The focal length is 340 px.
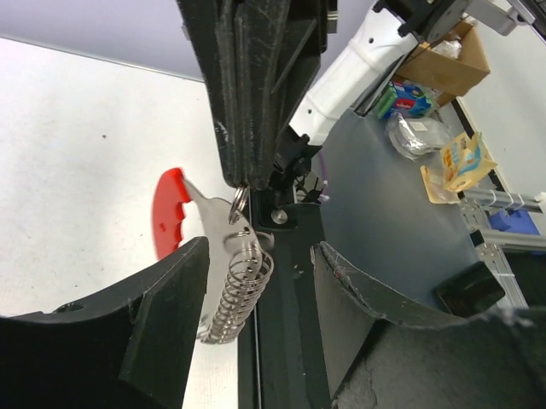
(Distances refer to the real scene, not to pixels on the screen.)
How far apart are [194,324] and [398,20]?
0.44 meters

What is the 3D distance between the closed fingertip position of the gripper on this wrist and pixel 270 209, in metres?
0.45

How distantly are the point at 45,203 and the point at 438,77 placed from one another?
3.002ft

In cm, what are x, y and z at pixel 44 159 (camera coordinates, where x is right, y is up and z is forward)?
(-35.2, 7.6, 51.6)

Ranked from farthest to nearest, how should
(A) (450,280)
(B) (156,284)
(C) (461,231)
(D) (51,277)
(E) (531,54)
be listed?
1. (E) (531,54)
2. (C) (461,231)
3. (A) (450,280)
4. (D) (51,277)
5. (B) (156,284)

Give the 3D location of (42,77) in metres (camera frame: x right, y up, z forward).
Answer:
(-0.410, 0.235, 0.594)

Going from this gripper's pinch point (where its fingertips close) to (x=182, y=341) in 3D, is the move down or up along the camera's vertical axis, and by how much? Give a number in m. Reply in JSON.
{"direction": "down", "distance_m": 0.027}

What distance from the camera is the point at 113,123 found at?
590 mm

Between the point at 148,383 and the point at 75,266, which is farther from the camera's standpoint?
the point at 75,266

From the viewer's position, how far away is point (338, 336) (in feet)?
0.30

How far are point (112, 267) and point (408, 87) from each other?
2.547 ft

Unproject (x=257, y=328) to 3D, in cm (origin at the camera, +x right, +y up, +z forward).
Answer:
(-2.0, -17.6, 49.0)

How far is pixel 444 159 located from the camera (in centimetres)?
73.0

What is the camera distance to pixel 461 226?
2.474 feet

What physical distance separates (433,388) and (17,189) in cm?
58.7

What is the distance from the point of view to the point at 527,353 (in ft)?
0.10

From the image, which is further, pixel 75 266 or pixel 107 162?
pixel 107 162

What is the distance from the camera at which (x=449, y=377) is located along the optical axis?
0.04 meters

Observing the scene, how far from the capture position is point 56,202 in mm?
489

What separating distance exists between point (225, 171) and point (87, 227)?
0.43 metres

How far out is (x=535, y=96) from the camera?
2012 mm

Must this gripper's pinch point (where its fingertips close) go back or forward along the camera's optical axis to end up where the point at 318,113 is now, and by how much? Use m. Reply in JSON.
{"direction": "forward", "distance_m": 0.332}

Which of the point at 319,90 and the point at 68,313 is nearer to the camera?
the point at 68,313

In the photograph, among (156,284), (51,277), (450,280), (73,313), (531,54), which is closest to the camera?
(73,313)

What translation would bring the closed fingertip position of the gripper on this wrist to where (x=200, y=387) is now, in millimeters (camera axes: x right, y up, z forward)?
(-86, -213, 278)
